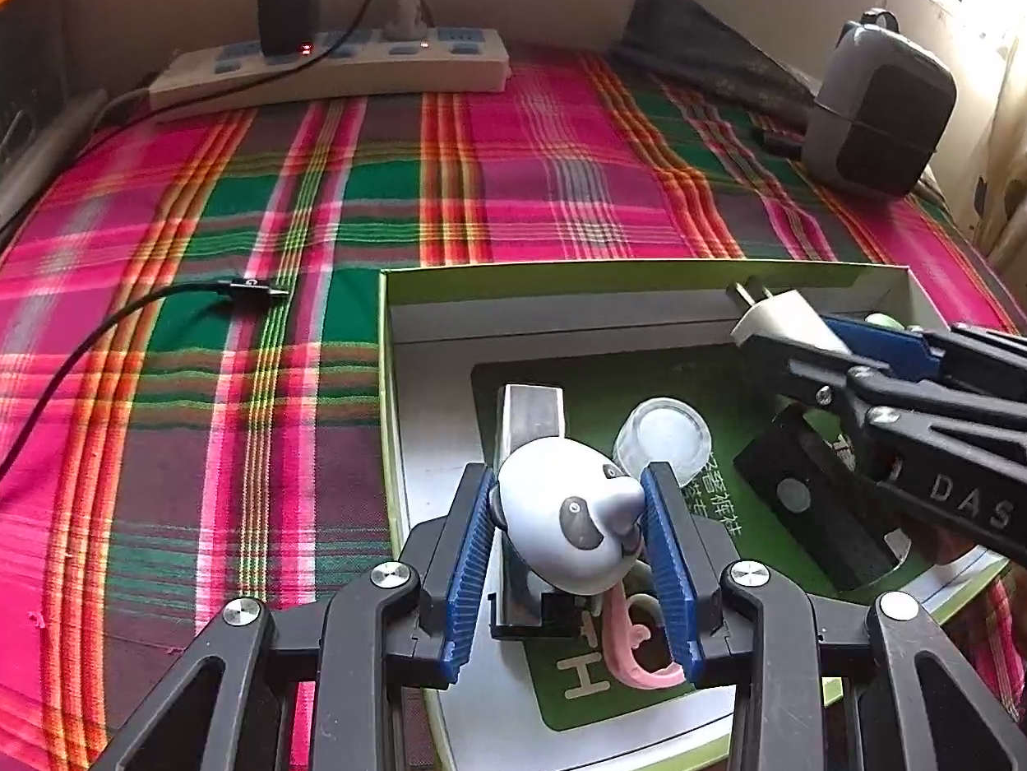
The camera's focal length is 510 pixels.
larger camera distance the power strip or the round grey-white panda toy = The power strip.
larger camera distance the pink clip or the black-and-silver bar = The black-and-silver bar.
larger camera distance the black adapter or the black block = The black adapter.
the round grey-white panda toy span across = 0.038 metres.
